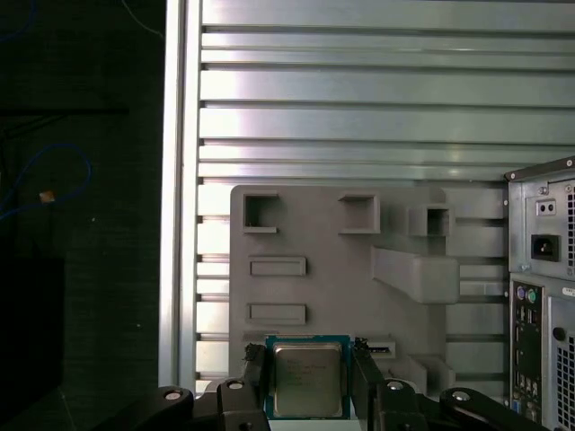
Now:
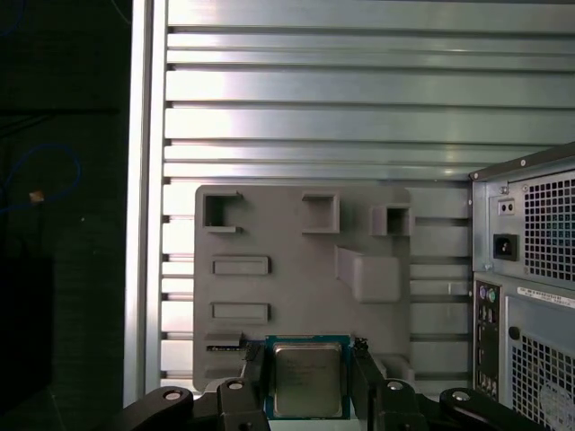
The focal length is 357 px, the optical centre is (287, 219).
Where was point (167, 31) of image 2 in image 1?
[201, 31]
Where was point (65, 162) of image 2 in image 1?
[75, 163]
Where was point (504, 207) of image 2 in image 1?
[543, 208]
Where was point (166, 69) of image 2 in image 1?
[200, 69]
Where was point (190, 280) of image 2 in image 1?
[225, 281]
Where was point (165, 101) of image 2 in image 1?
[199, 100]
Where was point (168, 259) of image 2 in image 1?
[202, 260]
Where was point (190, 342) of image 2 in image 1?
[224, 343]
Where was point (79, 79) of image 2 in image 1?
[89, 79]
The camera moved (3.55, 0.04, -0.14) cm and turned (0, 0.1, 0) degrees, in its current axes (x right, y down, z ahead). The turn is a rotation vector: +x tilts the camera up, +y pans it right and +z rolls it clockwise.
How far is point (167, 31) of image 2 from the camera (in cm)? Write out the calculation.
In image 1: (201, 31)
Lens distortion: small
Without the rotation = (201, 31) rotated by (0, -0.1, 0) degrees = (200, 31)
Parallax in x = 200 - 167 = 33 px
Pixels from centre = 200 - 287 = -87 px
Depth = (focal length × move right - pixels from centre × move ahead) / parallax = (357 × 3.55 - (-87) × (-0.14)) / 33 = (1267.35 - 12.18) / 33 = 1255.17 / 33 = 38.0 cm
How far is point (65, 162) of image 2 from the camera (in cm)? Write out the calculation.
In image 1: (75, 163)
Lens distortion: small
Without the rotation = (75, 163) rotated by (0, -0.1, 0) degrees = (74, 163)
Parallax in x = 74 - 65 = 9 px, too small to triangulate
Depth ≈ 121.1 cm
